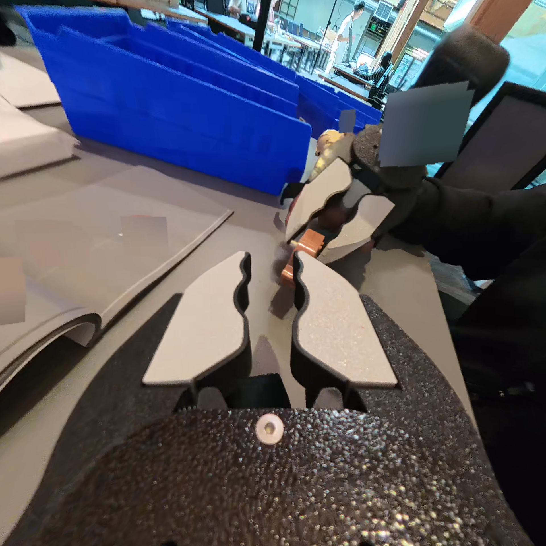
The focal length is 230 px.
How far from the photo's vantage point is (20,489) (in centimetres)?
10.1

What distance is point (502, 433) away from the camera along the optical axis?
200 mm

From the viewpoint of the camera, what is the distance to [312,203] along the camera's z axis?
0.664ft

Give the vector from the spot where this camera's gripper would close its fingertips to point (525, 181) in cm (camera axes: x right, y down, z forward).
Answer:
(70.2, -24.4, 49.3)

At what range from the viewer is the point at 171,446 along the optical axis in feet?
0.15

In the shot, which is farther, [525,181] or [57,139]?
[525,181]

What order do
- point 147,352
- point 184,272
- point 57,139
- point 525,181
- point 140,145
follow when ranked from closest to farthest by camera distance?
point 147,352 → point 184,272 → point 57,139 → point 140,145 → point 525,181

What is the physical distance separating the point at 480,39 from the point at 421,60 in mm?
6245

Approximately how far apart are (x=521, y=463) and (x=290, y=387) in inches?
7.70

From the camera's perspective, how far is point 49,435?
0.11 meters

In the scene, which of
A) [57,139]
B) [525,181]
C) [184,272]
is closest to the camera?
[184,272]

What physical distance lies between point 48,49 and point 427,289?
488mm

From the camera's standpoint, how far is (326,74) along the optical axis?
331.0cm

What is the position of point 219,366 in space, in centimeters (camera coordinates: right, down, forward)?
(-1.5, 2.7, 6.6)

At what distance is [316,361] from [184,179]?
11.65 inches

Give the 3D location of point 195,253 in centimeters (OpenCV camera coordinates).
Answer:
(-7.4, -1.9, 22.1)

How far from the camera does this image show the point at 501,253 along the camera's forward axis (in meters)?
0.33

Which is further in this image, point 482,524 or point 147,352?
point 147,352

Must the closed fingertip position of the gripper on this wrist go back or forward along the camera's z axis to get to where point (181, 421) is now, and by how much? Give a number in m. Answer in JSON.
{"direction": "back", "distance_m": 0.093}

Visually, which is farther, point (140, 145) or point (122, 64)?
point (140, 145)

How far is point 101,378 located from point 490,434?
0.31 m

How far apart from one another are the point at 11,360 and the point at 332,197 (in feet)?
0.74

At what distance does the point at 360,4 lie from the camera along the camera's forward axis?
379.3 cm

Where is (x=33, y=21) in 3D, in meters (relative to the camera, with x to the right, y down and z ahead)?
(-0.220, -0.230, 0.210)

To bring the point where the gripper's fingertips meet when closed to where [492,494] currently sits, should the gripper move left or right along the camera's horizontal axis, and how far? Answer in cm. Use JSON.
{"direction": "right", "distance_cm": 4.3}

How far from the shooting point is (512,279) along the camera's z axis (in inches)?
10.92

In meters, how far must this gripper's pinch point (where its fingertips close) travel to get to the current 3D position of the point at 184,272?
0.10
